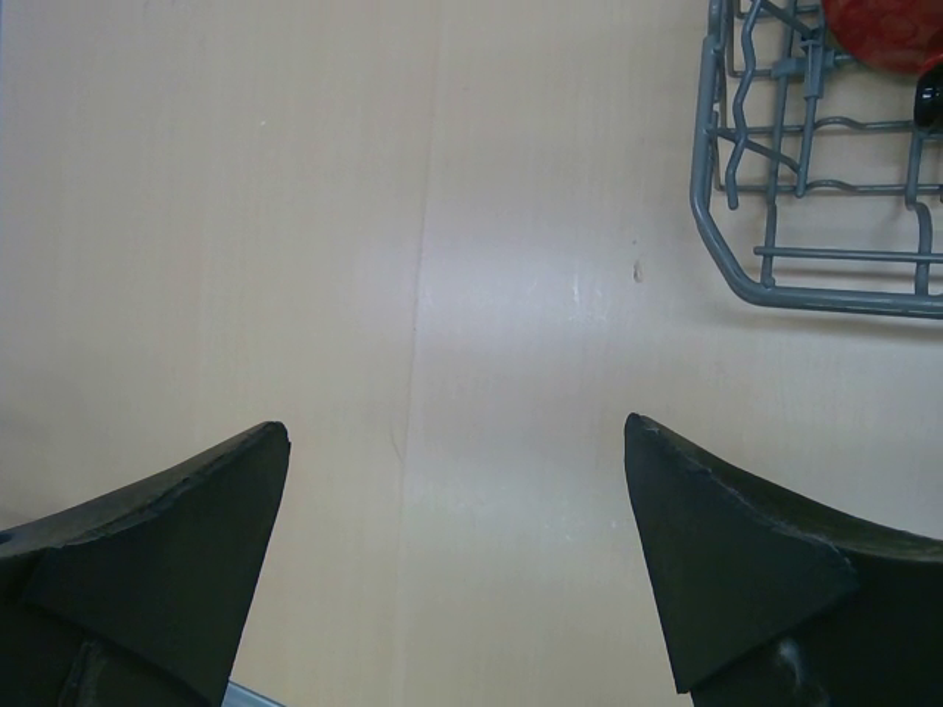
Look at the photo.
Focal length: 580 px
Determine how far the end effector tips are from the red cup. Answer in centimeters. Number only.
24.9
